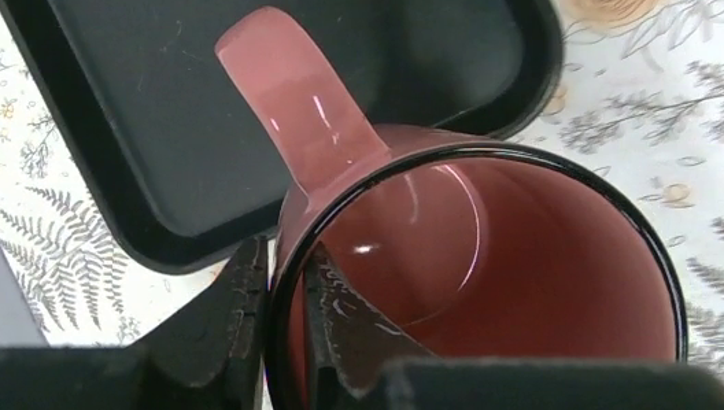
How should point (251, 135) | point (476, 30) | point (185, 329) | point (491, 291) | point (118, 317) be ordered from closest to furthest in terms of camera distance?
point (185, 329) → point (491, 291) → point (476, 30) → point (251, 135) → point (118, 317)

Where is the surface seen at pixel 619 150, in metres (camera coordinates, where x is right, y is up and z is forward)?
(0.109, 0.024, 0.265)

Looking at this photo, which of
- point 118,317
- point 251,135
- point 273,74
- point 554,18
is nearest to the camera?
point 273,74

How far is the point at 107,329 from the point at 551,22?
11.95 inches

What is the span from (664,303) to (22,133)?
0.345m

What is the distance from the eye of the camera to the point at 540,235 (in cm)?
16.5

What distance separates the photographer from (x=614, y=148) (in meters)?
0.265

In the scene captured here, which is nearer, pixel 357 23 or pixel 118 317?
pixel 357 23

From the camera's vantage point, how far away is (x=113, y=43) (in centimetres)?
30.6

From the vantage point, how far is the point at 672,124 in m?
0.257

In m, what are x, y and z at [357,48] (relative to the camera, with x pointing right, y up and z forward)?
(-0.003, 0.074, 0.277)

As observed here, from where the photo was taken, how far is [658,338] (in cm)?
13.2

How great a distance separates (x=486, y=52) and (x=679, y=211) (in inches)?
4.17

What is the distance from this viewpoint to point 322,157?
128 millimetres

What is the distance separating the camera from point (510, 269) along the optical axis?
175mm

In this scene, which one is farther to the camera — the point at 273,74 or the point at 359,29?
the point at 359,29

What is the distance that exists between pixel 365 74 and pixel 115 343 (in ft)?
0.757

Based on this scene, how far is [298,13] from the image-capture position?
0.914 feet

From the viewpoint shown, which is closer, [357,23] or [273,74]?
[273,74]

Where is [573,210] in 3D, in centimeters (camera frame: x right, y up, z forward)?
(4.9, -0.1, 14.3)

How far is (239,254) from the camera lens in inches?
5.00

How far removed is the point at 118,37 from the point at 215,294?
25.3cm

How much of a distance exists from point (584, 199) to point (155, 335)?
0.095 m
